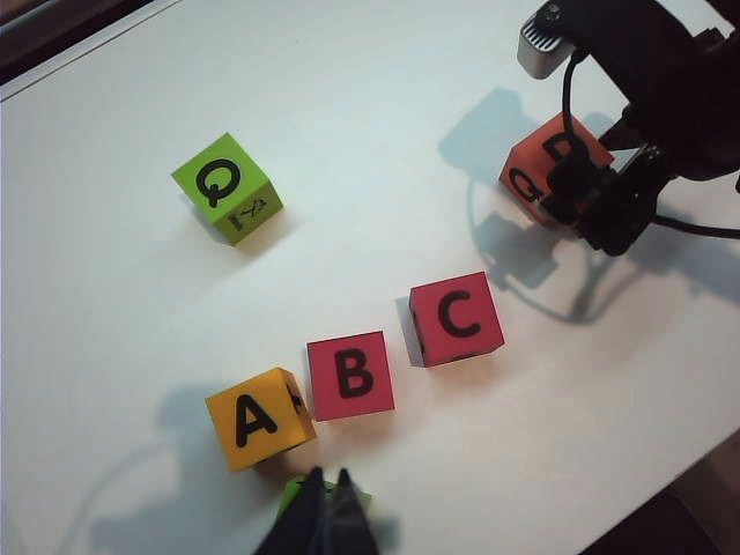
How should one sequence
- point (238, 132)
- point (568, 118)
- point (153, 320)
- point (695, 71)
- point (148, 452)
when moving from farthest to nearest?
point (238, 132)
point (153, 320)
point (148, 452)
point (568, 118)
point (695, 71)

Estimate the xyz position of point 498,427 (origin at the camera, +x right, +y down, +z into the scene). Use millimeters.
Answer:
(84, 105, 373)

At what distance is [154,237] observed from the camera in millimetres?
419

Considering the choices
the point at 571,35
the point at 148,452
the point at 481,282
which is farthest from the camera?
the point at 148,452

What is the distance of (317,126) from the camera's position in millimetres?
439

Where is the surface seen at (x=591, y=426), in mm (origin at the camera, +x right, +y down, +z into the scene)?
(149, 104, 371)

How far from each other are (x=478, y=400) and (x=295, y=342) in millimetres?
141

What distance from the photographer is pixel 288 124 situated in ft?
1.447

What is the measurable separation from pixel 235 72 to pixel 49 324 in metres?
0.254

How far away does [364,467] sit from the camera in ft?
1.211

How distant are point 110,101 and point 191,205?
4.90 inches

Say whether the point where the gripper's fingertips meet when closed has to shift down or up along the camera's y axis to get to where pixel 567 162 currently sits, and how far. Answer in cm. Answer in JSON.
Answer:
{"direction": "up", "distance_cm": 10.0}

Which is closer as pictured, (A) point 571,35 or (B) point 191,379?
(A) point 571,35

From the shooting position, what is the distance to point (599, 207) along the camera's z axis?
10.43 inches

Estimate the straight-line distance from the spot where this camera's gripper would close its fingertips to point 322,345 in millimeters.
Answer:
249

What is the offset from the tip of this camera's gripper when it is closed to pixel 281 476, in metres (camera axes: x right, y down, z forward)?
(-0.060, 0.101, 0.275)

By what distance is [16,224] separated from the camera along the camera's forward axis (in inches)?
16.77

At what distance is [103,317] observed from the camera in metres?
0.404

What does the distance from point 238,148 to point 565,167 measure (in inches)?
8.95

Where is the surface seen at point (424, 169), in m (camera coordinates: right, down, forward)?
(0.037, -0.089, 0.426)

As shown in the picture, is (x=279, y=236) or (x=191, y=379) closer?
(x=191, y=379)

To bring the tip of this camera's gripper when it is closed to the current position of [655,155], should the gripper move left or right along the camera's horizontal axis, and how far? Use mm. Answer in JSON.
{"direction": "right", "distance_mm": 151}

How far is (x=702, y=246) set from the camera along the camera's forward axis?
1.316ft

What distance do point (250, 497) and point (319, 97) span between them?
12.55 inches

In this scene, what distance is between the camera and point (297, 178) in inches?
16.86

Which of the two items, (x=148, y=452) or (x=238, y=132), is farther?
(x=238, y=132)

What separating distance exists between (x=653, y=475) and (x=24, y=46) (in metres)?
0.621
